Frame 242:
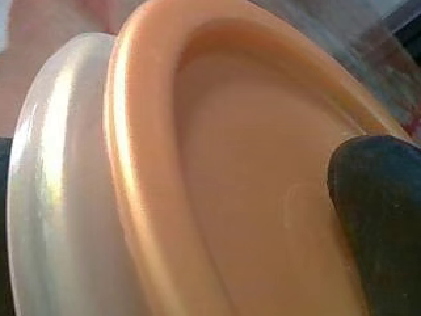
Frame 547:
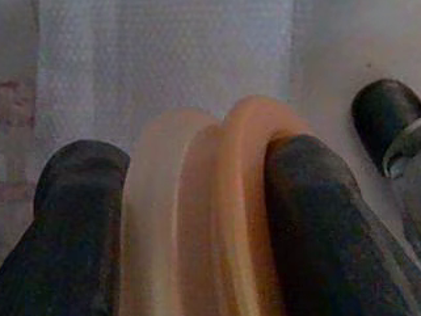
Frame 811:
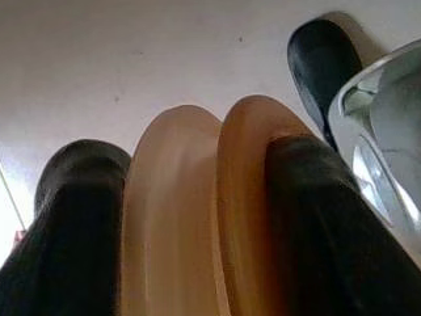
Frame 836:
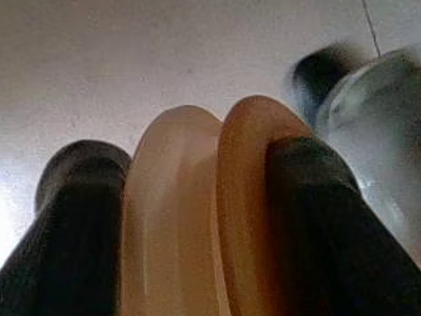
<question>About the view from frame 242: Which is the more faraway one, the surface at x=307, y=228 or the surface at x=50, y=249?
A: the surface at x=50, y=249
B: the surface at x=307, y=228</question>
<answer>B</answer>
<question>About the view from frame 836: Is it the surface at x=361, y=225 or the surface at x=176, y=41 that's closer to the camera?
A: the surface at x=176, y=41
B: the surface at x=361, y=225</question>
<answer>B</answer>
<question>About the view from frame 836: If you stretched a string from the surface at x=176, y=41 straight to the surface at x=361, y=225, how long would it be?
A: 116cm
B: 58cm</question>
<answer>B</answer>
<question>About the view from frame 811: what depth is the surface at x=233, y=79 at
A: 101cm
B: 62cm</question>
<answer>B</answer>
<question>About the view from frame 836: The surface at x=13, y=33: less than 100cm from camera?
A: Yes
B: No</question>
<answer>A</answer>
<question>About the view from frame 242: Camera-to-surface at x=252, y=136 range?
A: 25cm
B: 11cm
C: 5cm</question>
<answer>B</answer>
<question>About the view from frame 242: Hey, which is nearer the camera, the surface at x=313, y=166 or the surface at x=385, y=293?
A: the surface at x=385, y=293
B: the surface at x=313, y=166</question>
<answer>A</answer>
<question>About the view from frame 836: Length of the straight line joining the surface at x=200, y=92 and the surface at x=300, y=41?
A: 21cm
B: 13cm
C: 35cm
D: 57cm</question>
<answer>B</answer>
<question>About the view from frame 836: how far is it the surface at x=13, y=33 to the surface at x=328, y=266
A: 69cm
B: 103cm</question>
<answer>A</answer>
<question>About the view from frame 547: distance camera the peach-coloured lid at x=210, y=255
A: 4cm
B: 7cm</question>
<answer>B</answer>
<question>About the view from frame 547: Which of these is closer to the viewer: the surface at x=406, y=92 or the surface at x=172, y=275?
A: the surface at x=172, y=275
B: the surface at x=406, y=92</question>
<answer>A</answer>
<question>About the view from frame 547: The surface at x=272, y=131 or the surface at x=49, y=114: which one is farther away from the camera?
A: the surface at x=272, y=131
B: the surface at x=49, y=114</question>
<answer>B</answer>
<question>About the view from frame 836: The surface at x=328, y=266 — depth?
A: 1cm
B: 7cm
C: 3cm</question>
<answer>B</answer>
